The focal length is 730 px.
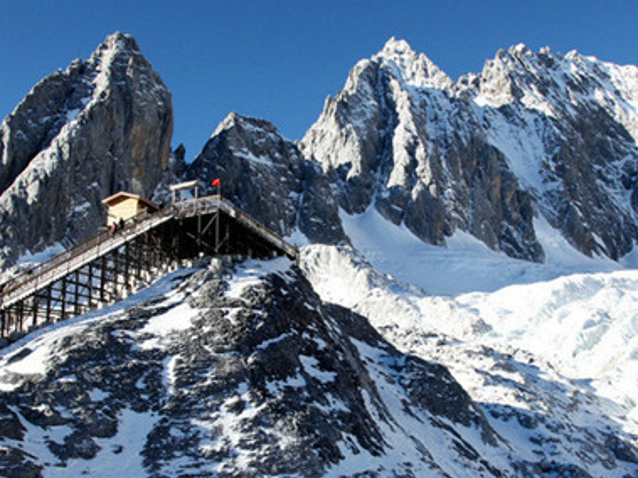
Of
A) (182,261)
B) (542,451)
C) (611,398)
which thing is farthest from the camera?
(611,398)

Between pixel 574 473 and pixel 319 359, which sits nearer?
pixel 319 359

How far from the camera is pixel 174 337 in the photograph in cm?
3893

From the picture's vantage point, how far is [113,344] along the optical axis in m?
37.4

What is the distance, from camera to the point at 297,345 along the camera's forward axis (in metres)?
40.1

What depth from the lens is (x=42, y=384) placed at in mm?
33931

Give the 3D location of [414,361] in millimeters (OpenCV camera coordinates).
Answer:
(7510, 9621, 57055)

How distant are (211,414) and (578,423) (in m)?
48.1

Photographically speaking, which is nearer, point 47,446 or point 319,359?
point 47,446

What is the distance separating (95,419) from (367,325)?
1391 inches

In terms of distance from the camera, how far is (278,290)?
43.4 m

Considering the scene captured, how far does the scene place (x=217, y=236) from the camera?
4705cm

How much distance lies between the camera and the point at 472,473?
42.6 meters

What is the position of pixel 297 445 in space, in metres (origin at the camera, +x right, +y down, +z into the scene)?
(-1.00, 9.41, 32.88)

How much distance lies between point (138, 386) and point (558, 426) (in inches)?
1704

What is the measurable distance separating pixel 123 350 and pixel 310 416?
1026 centimetres

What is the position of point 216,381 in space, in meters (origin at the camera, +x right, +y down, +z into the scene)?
(-5.11, 7.11, 36.12)

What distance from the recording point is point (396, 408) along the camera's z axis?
152 ft

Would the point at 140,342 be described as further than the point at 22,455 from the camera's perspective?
Yes

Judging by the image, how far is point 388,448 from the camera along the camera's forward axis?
1454 inches

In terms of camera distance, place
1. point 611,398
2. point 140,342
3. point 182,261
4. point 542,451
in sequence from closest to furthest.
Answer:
point 140,342, point 182,261, point 542,451, point 611,398

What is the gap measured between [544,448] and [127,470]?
3994cm

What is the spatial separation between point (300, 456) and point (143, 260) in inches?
860
